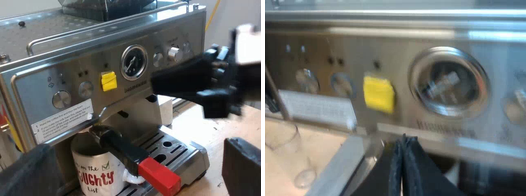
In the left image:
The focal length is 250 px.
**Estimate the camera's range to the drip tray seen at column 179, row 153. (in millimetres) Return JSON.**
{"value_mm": 485}

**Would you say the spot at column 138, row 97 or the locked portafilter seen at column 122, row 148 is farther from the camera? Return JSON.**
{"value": "spot at column 138, row 97"}

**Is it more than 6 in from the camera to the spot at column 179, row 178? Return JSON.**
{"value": true}

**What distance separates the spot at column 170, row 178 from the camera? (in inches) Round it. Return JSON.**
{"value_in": 10}

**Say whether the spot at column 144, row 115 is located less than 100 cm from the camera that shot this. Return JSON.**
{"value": true}

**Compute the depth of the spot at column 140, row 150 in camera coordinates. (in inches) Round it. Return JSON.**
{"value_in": 11}

